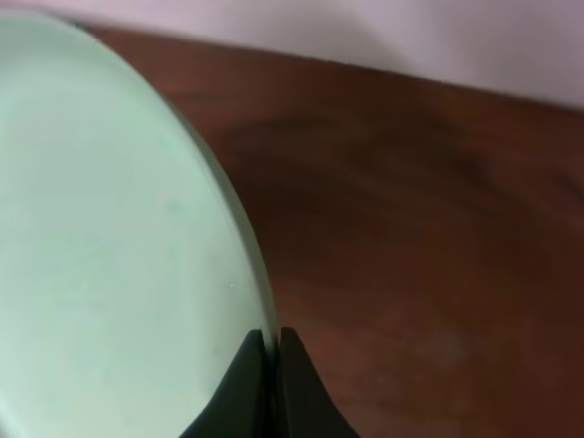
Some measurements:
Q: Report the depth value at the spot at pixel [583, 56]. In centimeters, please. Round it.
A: 31 cm.
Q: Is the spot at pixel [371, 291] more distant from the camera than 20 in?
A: No.
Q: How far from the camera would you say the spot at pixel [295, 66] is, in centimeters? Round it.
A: 40 cm.
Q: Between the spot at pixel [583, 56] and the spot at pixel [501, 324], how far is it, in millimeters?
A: 214 mm.
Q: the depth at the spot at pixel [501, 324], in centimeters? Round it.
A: 33 cm.
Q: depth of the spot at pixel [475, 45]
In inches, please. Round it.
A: 13 in.
